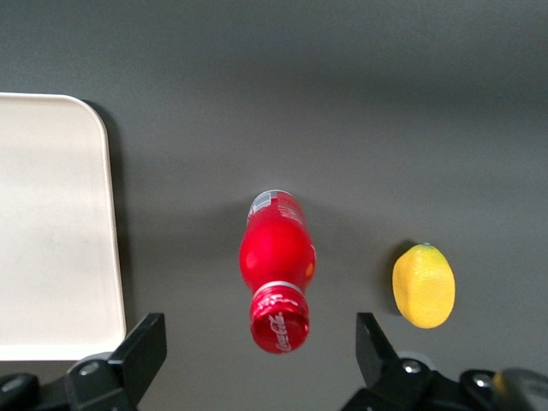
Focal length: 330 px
The horizontal offset in the image from the tool tip to the bottle is 9 millimeters right.
The lemon sits 208 millimeters from the gripper's fingertips.
Along where the gripper points, the separation between its tips and the bottle is 38 millimeters.
